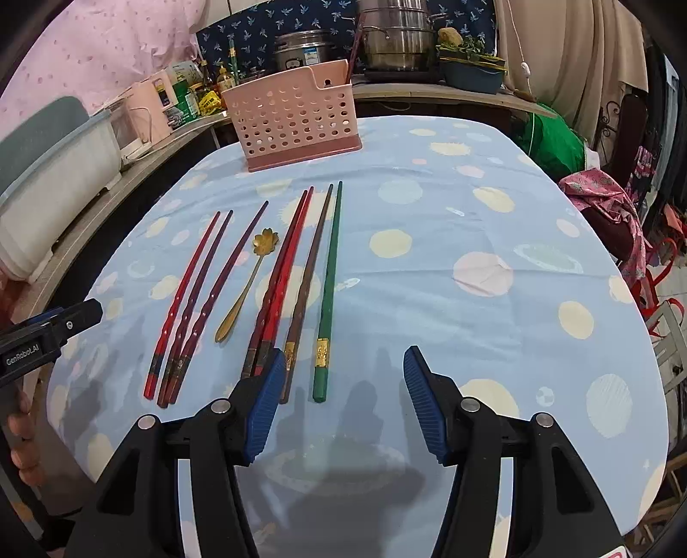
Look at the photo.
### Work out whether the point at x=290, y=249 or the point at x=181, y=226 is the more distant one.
the point at x=181, y=226

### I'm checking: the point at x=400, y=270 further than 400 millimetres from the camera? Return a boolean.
false

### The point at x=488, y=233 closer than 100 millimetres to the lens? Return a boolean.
false

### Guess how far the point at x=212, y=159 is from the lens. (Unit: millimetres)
493 millimetres

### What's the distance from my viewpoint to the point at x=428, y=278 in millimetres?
187 millimetres

